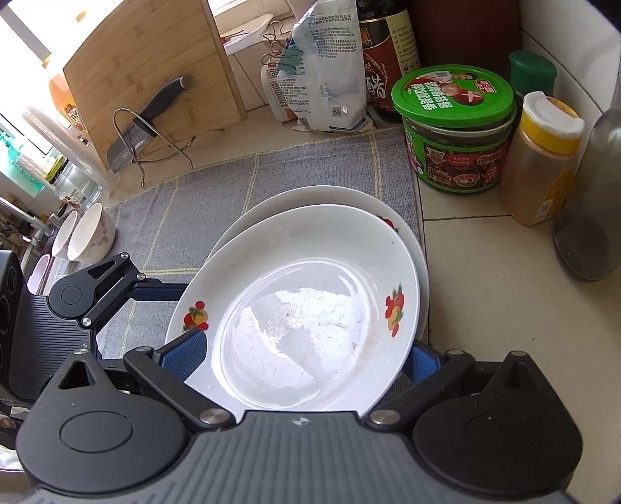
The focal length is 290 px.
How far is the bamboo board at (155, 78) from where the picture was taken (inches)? About 11.4in from the camera.
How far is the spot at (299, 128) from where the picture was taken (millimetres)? I'd estimate 340mm.
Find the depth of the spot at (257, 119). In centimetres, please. 39.3cm from the camera.
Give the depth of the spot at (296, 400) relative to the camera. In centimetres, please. Approximately 14.6cm.
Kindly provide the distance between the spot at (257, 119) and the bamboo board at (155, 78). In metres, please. 0.168m
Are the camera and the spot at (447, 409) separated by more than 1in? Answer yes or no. yes
